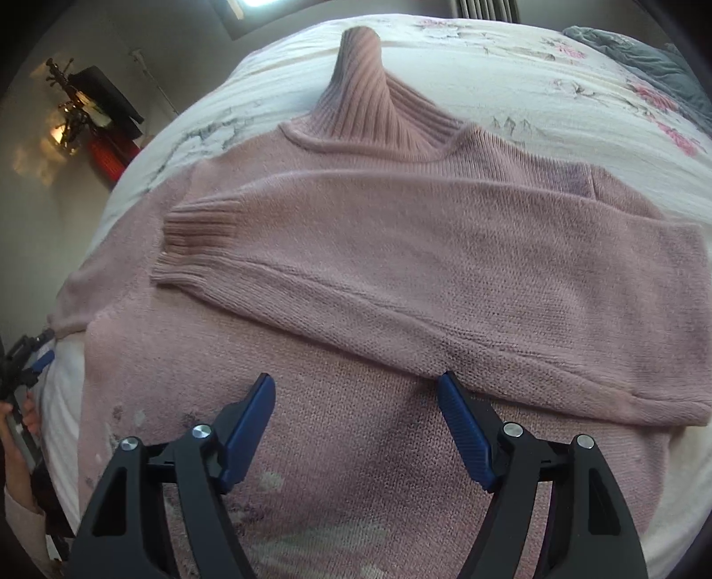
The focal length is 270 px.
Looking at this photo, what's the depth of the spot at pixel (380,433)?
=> 110 millimeters
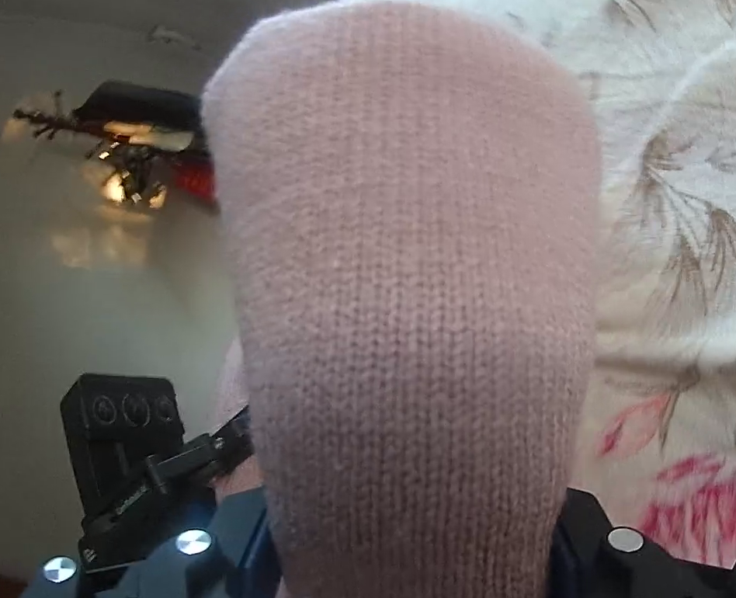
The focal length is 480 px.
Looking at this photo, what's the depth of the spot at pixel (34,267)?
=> 1832 millimeters
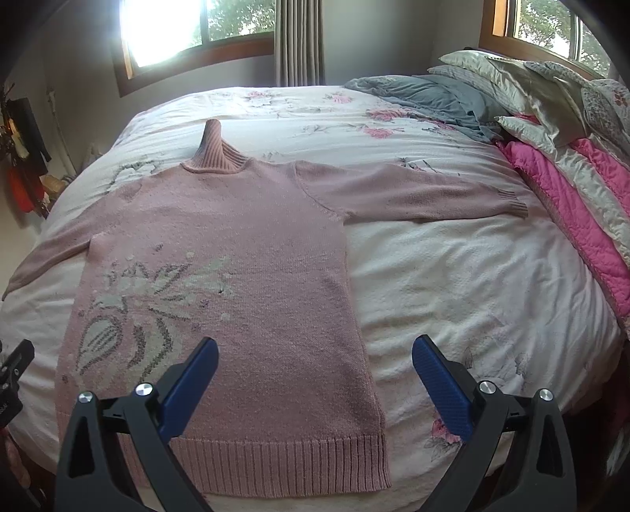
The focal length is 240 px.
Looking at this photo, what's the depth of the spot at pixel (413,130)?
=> 573 millimeters
